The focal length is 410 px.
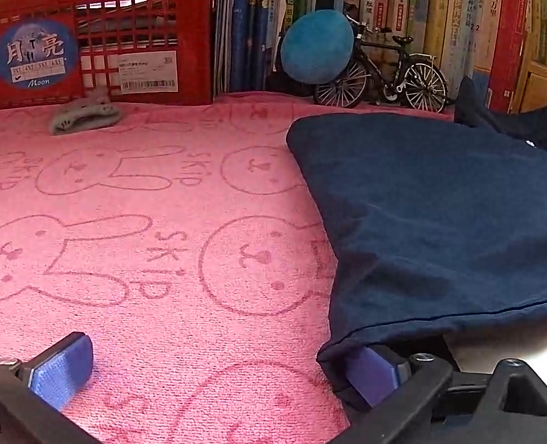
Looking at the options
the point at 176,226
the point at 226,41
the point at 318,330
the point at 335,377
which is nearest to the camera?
the point at 335,377

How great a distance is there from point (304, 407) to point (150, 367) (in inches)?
2.32

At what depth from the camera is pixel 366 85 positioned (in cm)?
38.5

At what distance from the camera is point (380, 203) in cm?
18.8

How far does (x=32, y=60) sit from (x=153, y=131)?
17.6cm

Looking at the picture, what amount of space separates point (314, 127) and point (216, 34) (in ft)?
0.504

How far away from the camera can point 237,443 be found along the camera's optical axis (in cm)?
12.0

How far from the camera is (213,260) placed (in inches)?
7.84

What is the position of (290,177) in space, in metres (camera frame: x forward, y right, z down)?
(0.276, 0.012, -0.030)

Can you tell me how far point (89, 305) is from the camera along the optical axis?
6.48 inches

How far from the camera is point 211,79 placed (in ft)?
1.255

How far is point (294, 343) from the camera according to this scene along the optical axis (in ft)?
0.528

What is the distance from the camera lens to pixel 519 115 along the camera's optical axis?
0.400 metres

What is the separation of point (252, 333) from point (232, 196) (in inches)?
4.22

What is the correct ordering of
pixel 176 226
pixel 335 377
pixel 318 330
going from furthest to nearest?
pixel 176 226
pixel 318 330
pixel 335 377

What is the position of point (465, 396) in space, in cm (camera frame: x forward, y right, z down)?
(8.5, 4.7, 4.1)

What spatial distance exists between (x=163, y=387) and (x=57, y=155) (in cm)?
22.4

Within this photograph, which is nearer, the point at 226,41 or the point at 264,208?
the point at 264,208

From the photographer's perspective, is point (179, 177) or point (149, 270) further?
point (179, 177)

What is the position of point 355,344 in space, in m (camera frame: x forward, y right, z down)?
(0.129, 0.028, 0.039)

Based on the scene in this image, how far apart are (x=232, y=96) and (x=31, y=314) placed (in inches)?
11.88

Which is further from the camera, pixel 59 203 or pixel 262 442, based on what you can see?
pixel 59 203

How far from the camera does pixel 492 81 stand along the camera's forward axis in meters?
0.438
